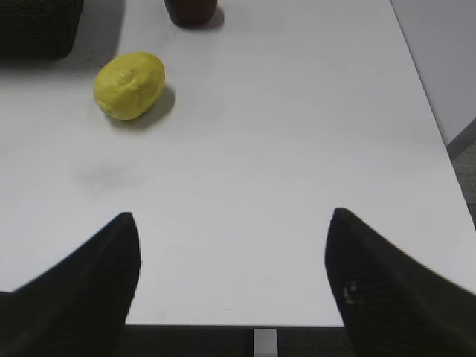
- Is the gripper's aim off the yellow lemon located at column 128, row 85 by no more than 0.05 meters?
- Nope.
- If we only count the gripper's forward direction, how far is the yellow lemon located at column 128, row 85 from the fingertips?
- 32.4 centimeters.
